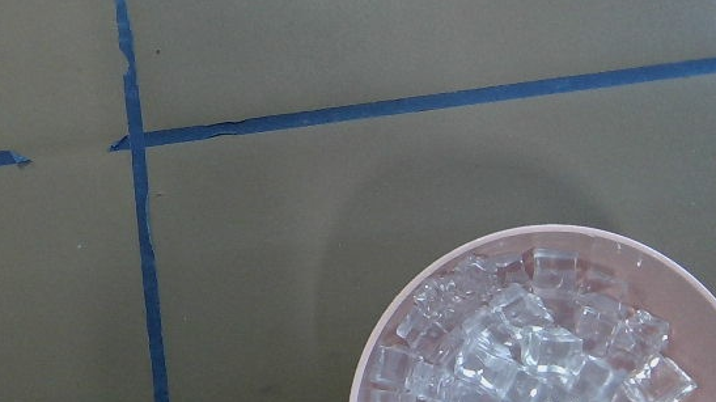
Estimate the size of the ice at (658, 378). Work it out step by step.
Actual span ≈ 2.5 cm
Edge pixels: (645, 365), (679, 399)
Span in the image = √((679 − 645)² + (399 − 365)²) = 48 px
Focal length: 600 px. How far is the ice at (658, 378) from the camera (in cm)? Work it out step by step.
Depth = focal length × actual span / span in the image = 600 × 2.5 / 48 = 31.2 cm
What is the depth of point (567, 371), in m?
0.329
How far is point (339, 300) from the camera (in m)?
0.394
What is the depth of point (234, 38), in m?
0.407
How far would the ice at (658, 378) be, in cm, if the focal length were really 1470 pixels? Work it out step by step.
Depth = focal length × actual span / span in the image = 1470 × 2.5 / 48 = 76.6 cm
